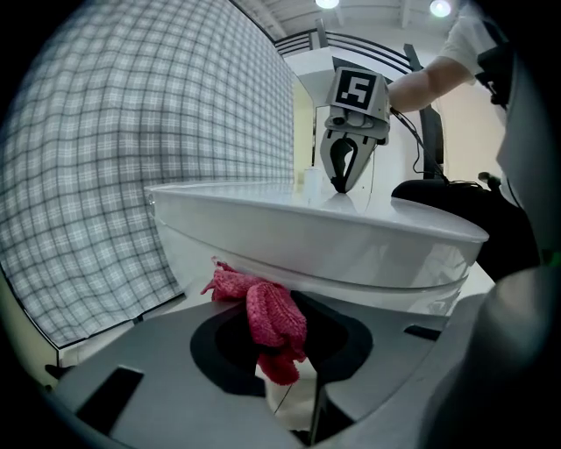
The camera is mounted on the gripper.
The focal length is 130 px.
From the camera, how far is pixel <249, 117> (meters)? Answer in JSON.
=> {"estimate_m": 0.642}
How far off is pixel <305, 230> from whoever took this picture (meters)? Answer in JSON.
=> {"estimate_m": 0.089}
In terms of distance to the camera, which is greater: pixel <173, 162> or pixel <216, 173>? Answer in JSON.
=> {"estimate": "pixel <216, 173>"}
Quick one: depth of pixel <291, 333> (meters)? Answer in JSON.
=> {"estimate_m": 0.065}
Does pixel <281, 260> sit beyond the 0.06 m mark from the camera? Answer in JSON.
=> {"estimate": true}
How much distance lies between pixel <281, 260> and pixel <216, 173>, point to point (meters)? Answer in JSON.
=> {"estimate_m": 0.583}
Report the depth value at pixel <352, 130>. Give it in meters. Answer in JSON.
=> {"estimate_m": 0.156}
